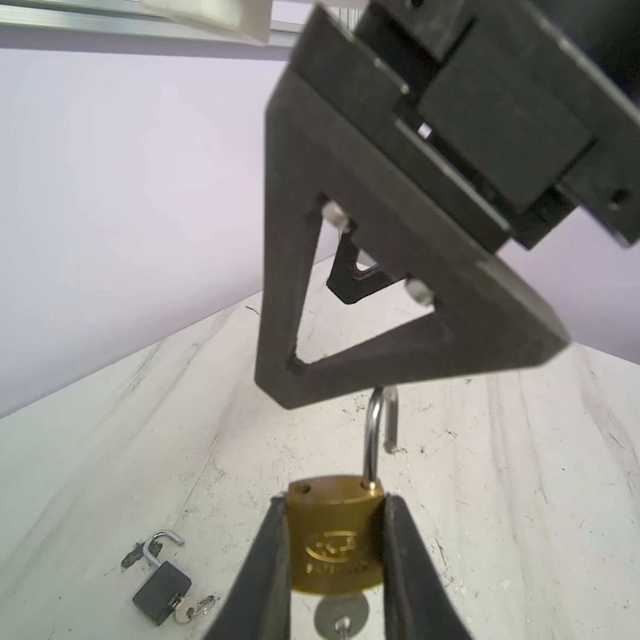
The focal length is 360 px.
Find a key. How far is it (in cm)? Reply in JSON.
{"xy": [340, 616], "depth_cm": 9.8}
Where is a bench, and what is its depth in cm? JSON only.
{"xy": [557, 499], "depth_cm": 35.6}
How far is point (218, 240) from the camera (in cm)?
61.4
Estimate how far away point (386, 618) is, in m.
0.085
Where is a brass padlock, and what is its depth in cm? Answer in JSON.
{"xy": [333, 545], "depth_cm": 8.8}
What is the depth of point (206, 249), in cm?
60.2
